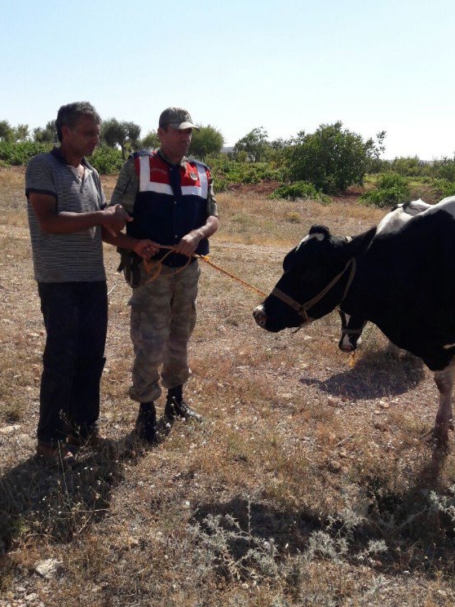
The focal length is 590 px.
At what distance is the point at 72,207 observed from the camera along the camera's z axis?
3.68 m

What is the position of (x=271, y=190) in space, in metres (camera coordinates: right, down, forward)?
(2.77, -7.02, 36.72)

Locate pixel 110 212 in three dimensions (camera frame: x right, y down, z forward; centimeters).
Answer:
(-72, -56, 368)

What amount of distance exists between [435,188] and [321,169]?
25.0 feet

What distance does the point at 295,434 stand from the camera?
4655 millimetres

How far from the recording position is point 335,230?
1708 cm

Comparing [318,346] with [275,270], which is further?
[275,270]

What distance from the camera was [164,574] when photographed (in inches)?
117

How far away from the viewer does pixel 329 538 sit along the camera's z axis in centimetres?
299

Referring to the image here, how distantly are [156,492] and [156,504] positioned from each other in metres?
0.11

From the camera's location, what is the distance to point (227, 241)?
15.5 m

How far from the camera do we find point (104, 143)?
63.8 metres

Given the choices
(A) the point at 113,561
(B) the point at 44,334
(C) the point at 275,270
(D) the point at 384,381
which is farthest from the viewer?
(C) the point at 275,270

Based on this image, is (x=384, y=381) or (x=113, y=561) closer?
(x=113, y=561)

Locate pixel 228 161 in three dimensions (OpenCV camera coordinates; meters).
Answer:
(0.14, -13.76, 57.40)

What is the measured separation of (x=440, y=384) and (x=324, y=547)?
208 cm

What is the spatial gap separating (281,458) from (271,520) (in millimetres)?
645

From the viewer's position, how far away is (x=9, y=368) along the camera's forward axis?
5661 millimetres

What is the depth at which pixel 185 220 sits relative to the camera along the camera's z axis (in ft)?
13.8

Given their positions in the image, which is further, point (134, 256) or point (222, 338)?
point (222, 338)

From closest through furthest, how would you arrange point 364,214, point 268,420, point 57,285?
1. point 57,285
2. point 268,420
3. point 364,214

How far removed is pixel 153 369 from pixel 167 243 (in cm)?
90

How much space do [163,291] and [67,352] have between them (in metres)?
0.81
